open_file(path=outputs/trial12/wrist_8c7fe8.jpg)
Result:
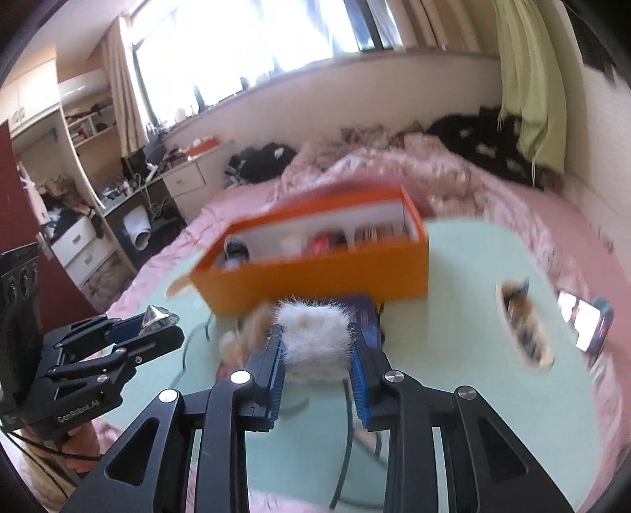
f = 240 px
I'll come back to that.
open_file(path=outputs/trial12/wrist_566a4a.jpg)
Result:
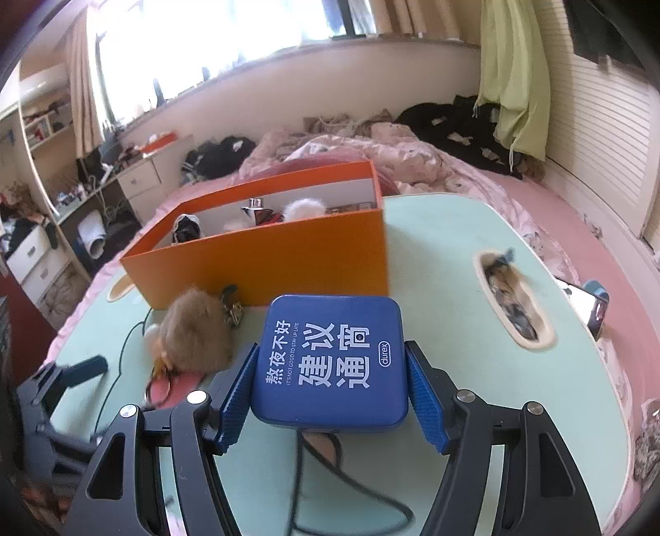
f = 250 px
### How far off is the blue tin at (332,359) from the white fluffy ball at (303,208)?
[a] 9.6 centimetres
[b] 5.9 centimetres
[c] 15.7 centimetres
c

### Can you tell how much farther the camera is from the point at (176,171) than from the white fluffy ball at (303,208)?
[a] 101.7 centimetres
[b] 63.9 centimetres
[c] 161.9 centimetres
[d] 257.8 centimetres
a

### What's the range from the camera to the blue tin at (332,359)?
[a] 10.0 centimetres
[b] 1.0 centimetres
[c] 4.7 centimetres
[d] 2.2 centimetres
a

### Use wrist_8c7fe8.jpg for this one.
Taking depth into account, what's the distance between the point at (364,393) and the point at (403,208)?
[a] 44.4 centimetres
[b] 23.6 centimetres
b

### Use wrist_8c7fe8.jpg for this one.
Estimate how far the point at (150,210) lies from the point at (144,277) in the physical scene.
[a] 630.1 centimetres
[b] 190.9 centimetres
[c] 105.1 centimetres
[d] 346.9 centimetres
c

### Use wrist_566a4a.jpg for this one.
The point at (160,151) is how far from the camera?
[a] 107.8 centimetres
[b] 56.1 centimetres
a

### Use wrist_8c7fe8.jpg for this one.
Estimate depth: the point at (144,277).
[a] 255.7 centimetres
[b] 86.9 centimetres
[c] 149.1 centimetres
b

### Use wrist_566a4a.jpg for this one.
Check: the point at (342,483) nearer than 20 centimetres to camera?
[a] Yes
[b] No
a

